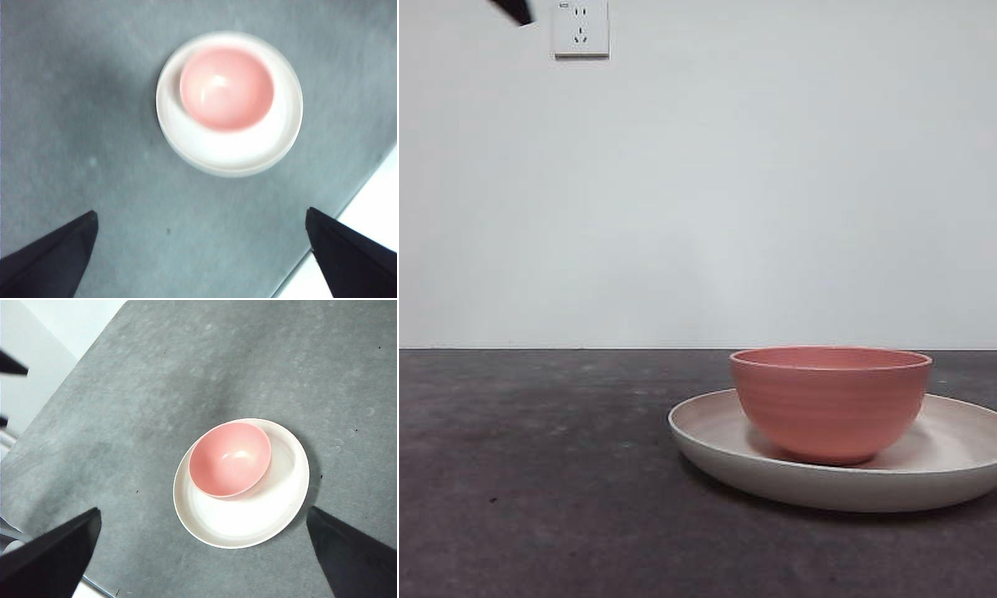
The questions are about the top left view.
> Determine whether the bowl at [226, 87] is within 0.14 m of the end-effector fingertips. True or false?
False.
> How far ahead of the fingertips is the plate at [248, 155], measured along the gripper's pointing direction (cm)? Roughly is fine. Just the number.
26
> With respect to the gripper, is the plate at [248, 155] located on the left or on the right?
right
